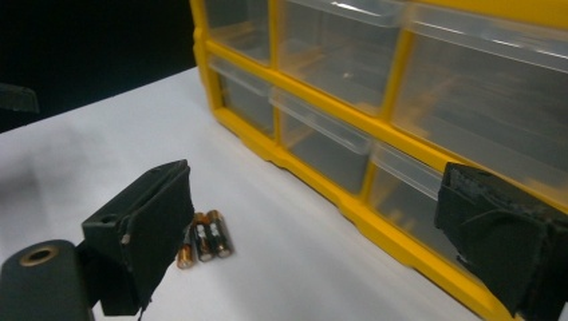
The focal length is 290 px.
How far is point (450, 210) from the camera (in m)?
0.086
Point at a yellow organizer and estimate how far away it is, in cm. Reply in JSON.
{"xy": [351, 94], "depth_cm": 22.7}
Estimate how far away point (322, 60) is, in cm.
23.5
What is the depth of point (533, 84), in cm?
14.2
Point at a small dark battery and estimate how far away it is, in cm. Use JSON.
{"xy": [221, 244], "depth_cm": 27.0}
